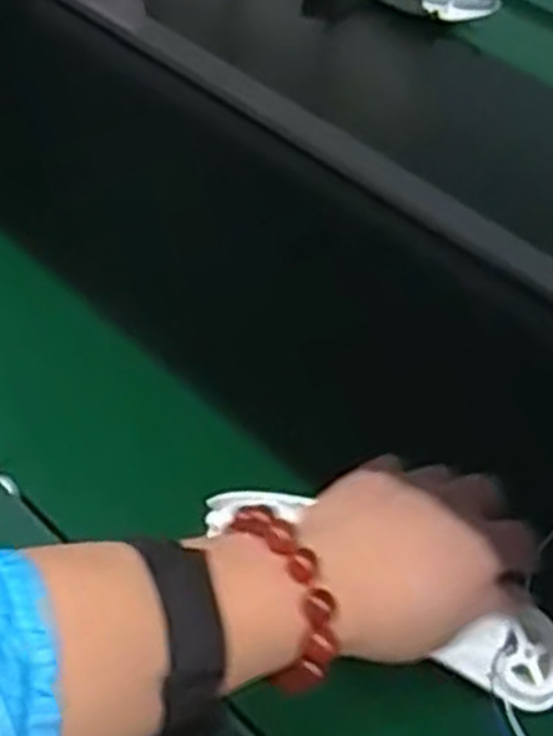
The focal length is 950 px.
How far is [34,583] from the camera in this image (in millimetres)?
324

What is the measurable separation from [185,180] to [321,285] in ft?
1.096

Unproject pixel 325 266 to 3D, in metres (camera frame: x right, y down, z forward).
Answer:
(0.073, -0.155, 1.439)

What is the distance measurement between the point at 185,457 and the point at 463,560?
38.7 cm

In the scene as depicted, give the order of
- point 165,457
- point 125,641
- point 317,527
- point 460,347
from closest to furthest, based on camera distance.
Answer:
1. point 125,641
2. point 317,527
3. point 165,457
4. point 460,347

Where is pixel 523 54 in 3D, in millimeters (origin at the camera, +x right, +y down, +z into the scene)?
(263, -335, 1007)

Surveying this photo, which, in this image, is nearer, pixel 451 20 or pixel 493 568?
pixel 493 568

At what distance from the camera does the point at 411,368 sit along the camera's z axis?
138.3 cm

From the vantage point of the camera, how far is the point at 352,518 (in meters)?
0.435

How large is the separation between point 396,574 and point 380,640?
0.091ft

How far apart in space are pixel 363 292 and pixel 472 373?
0.648 feet

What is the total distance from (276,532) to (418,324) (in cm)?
101.7

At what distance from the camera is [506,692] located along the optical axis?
0.481m

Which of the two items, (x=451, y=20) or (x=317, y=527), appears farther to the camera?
(x=451, y=20)

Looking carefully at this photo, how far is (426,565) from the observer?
42.2 cm

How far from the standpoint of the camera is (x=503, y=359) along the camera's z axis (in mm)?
1293

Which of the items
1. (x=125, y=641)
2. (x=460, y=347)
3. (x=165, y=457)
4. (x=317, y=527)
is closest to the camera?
(x=125, y=641)

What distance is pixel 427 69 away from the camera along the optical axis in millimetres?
1055

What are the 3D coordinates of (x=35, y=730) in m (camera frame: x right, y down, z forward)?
(-0.077, 0.114, 0.308)

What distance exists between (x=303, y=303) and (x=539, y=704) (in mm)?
1003

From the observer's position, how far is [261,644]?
1.232 ft

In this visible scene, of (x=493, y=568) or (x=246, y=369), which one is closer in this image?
(x=493, y=568)

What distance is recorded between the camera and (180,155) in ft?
5.275
